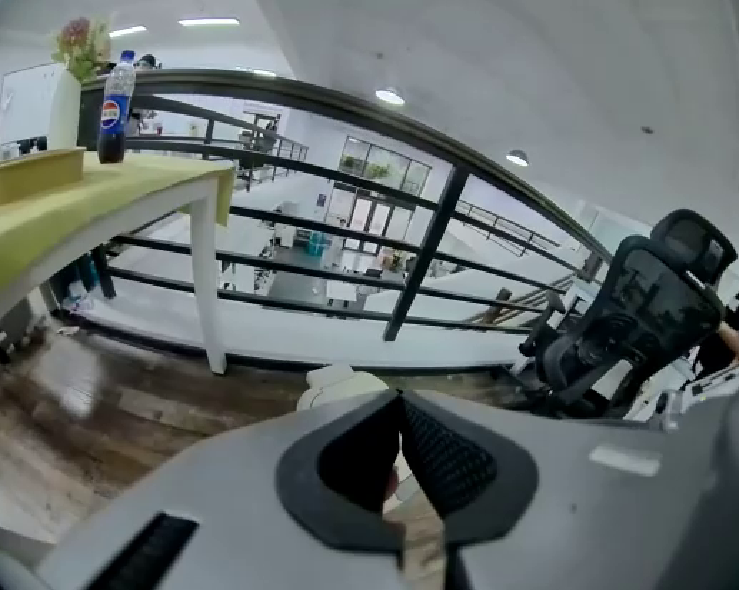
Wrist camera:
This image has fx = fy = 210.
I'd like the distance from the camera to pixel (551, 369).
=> roughly 639 mm
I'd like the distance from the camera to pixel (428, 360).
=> roughly 1035 mm
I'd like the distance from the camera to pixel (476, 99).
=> roughly 3146 mm
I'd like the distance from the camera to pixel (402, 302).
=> roughly 933 mm
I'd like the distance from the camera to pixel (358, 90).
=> roughly 3793 mm
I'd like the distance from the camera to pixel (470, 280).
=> roughly 2610 mm
